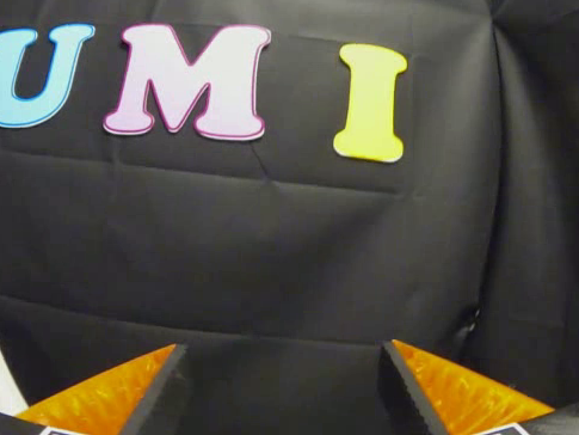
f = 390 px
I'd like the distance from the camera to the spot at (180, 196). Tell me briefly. Close to 69 centimetres.
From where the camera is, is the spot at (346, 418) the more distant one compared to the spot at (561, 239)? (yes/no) yes
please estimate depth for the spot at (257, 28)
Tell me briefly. That's 71 centimetres.
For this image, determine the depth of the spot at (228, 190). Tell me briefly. The depth is 70 centimetres.
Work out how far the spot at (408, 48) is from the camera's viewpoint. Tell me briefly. Somewhere near 72 centimetres.
